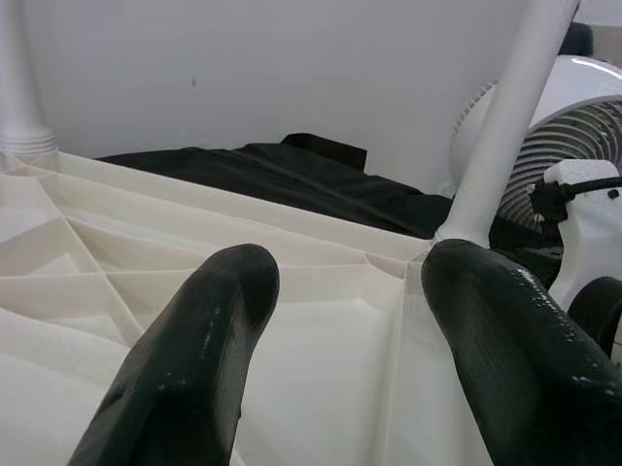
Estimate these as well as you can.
range to pixel (185, 145)	61.8 cm
depth reading for pixel (400, 186)	59.2 cm
depth to pixel (262, 252)	9.7 cm
